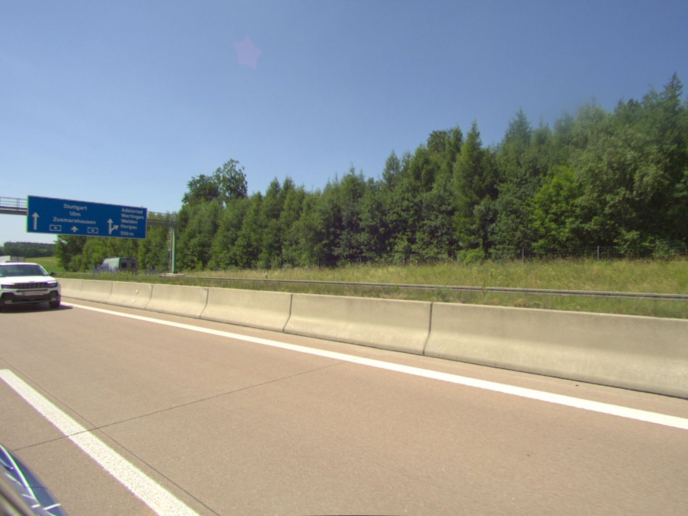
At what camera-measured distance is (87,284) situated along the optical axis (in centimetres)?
1831

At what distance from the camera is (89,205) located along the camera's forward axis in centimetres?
5252

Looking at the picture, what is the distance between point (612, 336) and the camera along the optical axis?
16.9ft

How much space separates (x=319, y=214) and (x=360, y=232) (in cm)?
631

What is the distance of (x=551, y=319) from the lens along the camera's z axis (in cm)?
563

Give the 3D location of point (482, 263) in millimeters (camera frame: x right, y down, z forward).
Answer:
(11613, 463, 35562)

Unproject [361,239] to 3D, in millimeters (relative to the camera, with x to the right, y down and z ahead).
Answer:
(1893, -1820, 44216)

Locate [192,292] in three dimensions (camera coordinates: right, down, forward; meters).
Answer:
(-4.25, 0.94, 12.19)

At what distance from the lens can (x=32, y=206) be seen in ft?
159

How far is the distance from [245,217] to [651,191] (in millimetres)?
53151

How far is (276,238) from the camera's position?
5803 cm

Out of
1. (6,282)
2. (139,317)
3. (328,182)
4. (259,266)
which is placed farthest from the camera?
(328,182)

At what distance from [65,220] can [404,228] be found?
39.2 meters

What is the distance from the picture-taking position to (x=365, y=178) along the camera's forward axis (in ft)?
206

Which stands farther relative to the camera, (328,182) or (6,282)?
(328,182)

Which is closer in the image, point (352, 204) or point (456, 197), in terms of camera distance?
point (456, 197)

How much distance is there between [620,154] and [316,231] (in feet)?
99.2

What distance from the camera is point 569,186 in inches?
1210

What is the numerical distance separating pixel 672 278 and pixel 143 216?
56.1 metres

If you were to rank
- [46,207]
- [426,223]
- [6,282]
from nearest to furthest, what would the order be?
[6,282]
[426,223]
[46,207]

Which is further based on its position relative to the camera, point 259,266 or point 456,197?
point 259,266

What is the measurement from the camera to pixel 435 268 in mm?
33651

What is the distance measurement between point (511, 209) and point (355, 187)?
2150 centimetres
